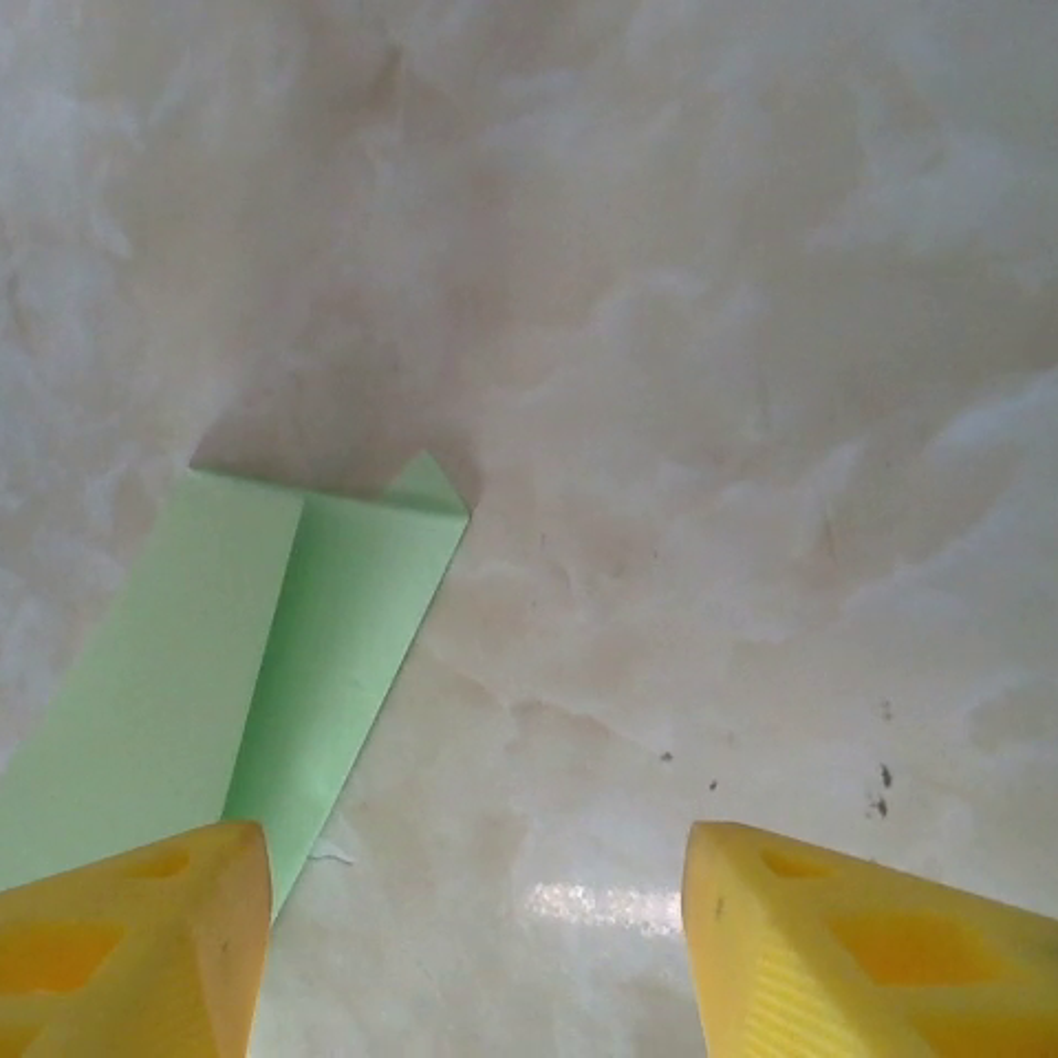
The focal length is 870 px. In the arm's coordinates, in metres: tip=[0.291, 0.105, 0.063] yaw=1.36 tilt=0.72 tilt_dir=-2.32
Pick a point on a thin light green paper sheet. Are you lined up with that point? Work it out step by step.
Thin light green paper sheet: pixel (258, 629)
Spot straight below the gripper: (679, 733)
Gap right in the picture ≈ -0.096 m
Gap up in the picture ≈ 0.006 m
Picture right, in the arm's axes = (cos(yaw), sin(yaw)) = (cos(1.36), sin(1.36)) = (0.209, 0.978)
Picture up, in the arm's axes = (-sin(yaw), cos(yaw)) = (-0.978, 0.209)
Move = gap right · picture right + gap up · picture up = -0.096 · (0.209, 0.978) + 0.006 · (-0.978, 0.209) = (-0.026, -0.093) m
Target = tip + move = (0.291, 0.105) + (-0.026, -0.093) = (0.265, 0.012) m
Length of the move = √((-0.026)² + (-0.093)²) = 0.097 m
Lined up (within 0.02 m)? 0.097 ≥ 0.02, so no
